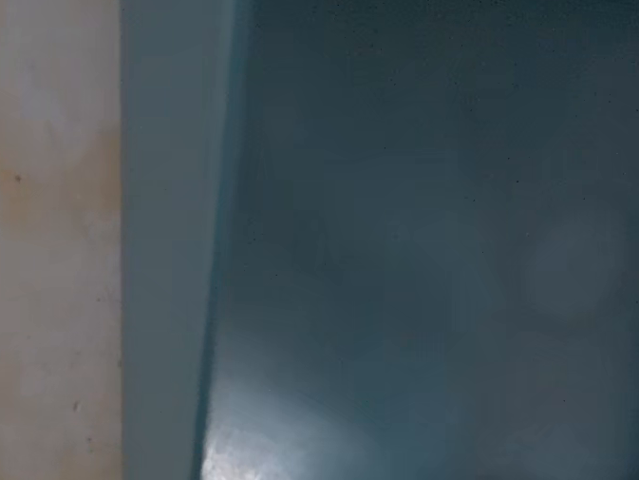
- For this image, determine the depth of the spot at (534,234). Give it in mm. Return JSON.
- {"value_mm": 134}
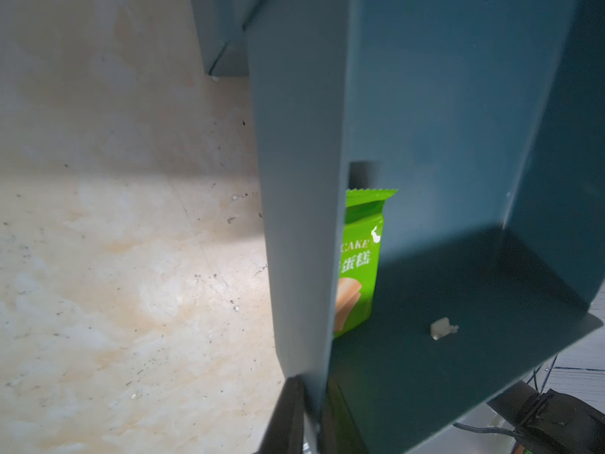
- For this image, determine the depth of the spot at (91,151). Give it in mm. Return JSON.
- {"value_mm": 131}
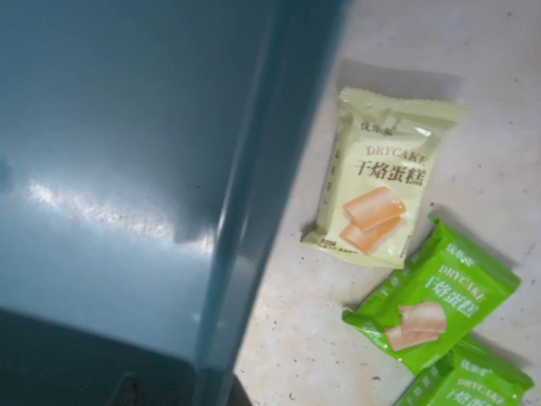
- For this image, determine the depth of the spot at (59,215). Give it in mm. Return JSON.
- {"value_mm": 123}
